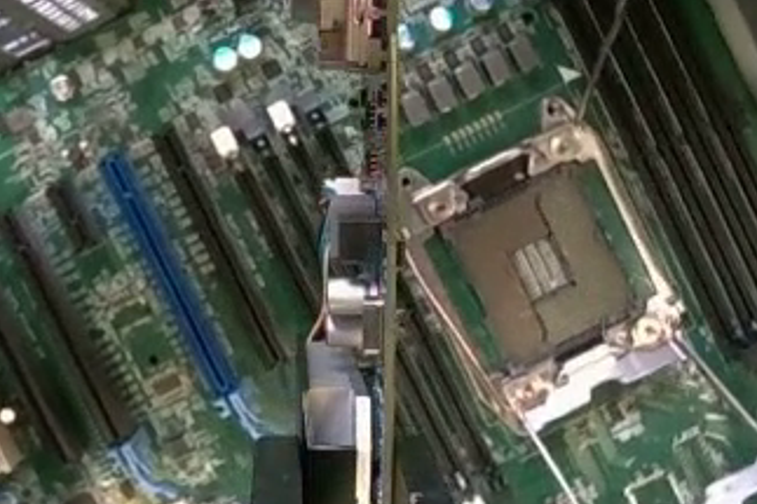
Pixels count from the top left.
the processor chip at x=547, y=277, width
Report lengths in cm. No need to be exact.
Roughly 5 centimetres
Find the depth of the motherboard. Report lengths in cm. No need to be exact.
Roughly 31 centimetres
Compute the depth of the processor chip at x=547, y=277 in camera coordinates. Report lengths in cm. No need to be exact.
Roughly 32 centimetres
